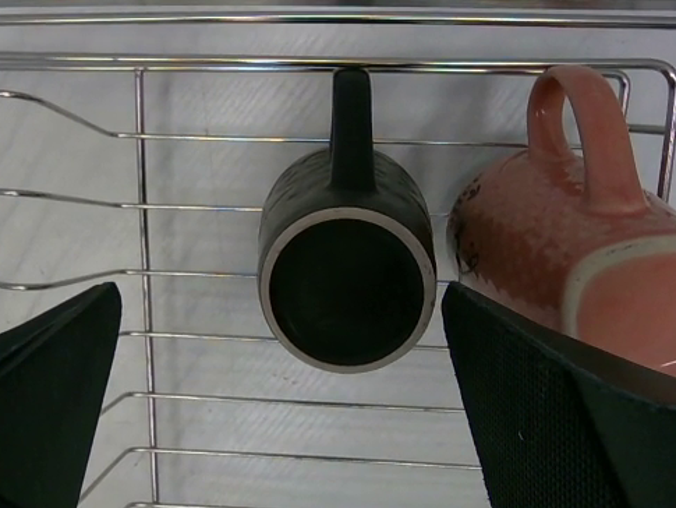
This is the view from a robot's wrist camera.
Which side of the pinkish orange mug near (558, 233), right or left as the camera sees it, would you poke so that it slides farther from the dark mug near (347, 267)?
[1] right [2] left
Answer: 2
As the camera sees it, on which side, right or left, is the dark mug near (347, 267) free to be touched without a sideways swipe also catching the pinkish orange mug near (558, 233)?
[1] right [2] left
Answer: 2
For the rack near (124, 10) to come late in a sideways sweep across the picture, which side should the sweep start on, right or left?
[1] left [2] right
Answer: 2
